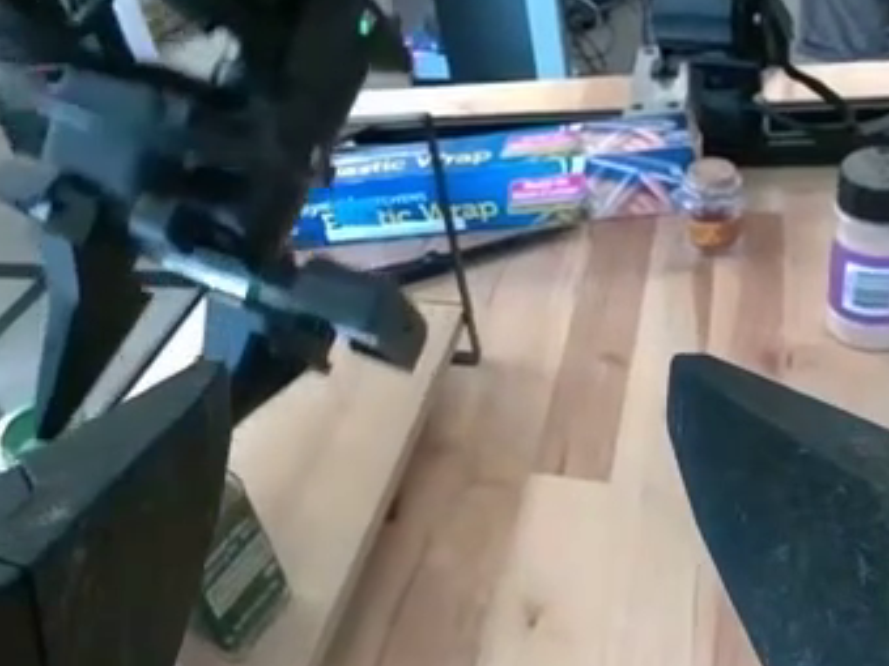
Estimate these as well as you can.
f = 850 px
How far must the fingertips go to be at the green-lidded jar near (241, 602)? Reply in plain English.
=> It's 303 millimeters.
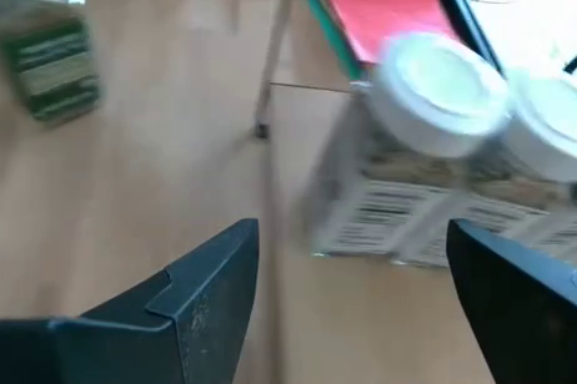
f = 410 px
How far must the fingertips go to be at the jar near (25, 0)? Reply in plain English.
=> It's 187 millimeters.
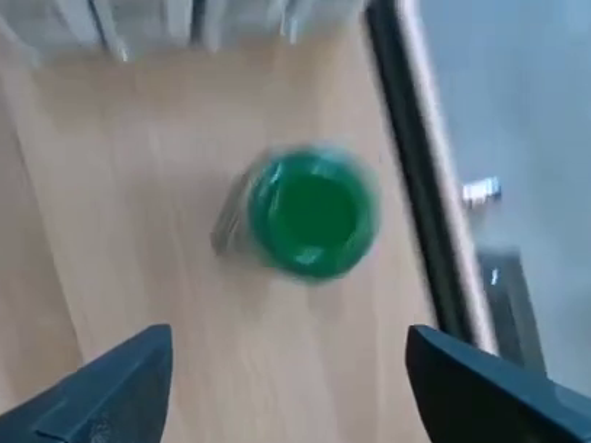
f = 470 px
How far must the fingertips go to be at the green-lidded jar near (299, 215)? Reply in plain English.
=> It's 54 millimeters.
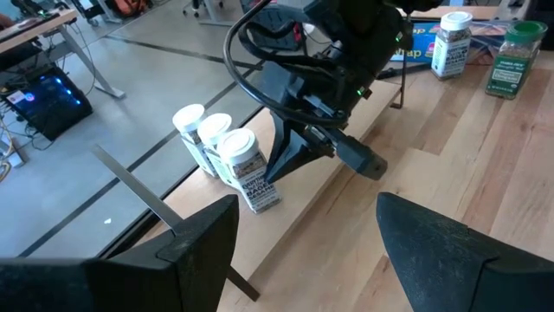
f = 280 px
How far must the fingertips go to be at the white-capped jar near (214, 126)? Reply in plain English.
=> It's 251 millimeters.
